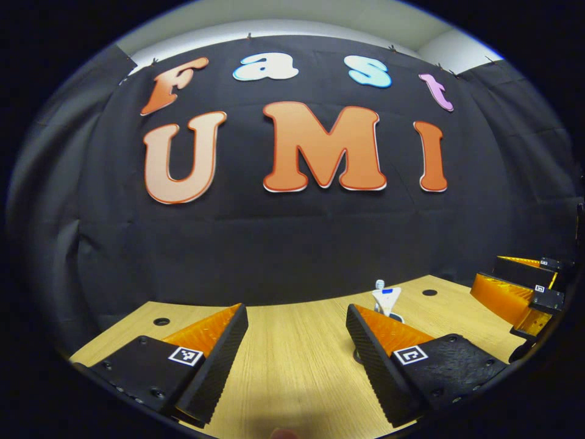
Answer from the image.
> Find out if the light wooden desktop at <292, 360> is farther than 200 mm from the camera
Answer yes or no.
Yes.
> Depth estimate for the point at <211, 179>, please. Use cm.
50.1 cm.
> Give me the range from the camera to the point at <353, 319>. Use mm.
108 mm.
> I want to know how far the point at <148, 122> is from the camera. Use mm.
470 mm.
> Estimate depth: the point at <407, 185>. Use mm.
532 mm.
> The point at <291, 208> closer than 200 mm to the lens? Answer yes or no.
No.
